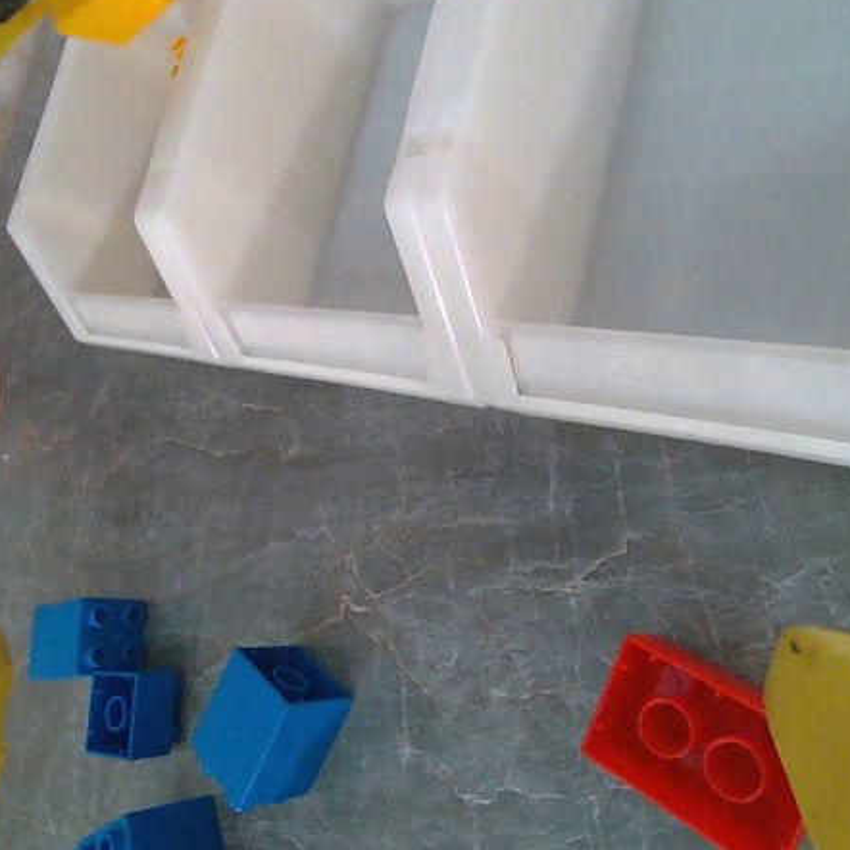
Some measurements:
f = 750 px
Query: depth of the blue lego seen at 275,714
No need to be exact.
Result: 0.23 meters from the camera.
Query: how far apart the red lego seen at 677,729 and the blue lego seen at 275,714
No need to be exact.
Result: Around 0.12 meters.
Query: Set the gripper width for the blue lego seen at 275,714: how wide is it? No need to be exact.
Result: I'd say 0.04 meters.
